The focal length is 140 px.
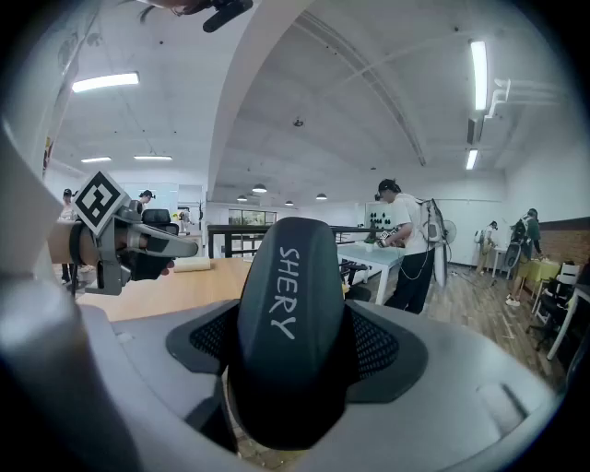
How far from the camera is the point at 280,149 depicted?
12.741ft

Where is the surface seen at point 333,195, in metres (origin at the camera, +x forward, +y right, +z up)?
(6.221, 1.776, 1.753)

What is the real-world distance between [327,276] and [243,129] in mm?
4096

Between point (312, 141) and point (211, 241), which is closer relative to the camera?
point (211, 241)

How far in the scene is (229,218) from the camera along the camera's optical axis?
6.14 m

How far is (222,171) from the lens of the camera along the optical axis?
485.5cm

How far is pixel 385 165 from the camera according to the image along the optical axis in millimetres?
4389

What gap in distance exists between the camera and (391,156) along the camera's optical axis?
3741mm

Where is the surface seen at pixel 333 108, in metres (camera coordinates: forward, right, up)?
(2.278, 0.803, 2.642)

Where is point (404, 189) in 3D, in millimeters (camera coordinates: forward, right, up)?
(4234, 4042, 1632)

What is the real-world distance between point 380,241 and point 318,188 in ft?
18.11

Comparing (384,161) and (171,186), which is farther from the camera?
(384,161)

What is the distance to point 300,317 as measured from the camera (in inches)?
3.27

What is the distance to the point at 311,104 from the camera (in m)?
2.22

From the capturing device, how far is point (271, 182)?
5893mm

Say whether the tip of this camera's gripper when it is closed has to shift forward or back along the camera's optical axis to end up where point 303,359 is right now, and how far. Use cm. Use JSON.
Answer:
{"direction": "back", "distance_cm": 3.7}

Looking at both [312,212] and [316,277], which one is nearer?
[316,277]

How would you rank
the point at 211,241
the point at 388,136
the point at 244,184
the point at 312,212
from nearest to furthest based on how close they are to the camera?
the point at 211,241, the point at 388,136, the point at 244,184, the point at 312,212

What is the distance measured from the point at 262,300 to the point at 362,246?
206.0 centimetres

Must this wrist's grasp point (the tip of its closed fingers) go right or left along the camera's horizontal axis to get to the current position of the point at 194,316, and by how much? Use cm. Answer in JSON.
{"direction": "left", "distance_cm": 6.2}

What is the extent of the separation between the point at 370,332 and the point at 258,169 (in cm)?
567.7

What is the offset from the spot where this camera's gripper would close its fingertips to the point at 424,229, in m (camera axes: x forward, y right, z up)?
(0.893, 1.195, 0.093)

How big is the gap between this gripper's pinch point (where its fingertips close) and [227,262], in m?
0.96

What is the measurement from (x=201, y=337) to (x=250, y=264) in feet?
3.02

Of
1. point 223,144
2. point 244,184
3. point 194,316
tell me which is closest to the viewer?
point 194,316

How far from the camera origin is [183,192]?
390.7cm

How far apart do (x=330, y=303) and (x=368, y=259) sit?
1374 millimetres
